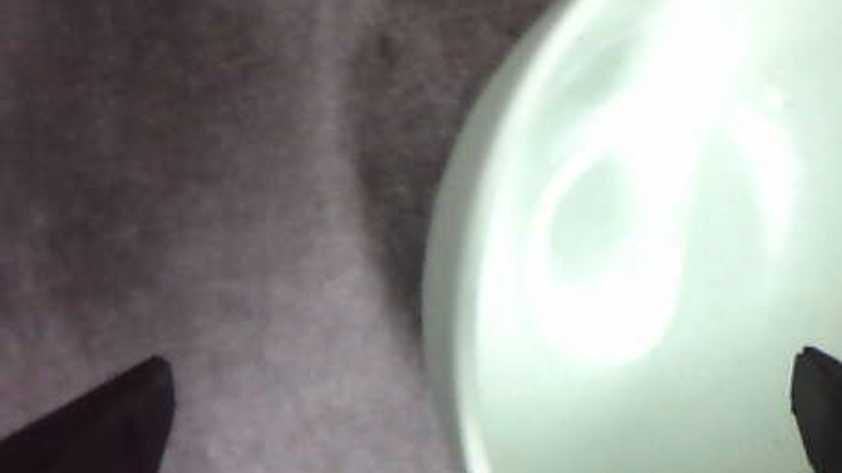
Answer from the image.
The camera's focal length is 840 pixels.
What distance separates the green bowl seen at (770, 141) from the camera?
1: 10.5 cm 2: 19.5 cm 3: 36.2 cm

2

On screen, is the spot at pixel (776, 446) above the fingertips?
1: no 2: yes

1

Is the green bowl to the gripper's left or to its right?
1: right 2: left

1

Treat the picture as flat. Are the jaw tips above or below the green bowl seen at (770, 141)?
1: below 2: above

1

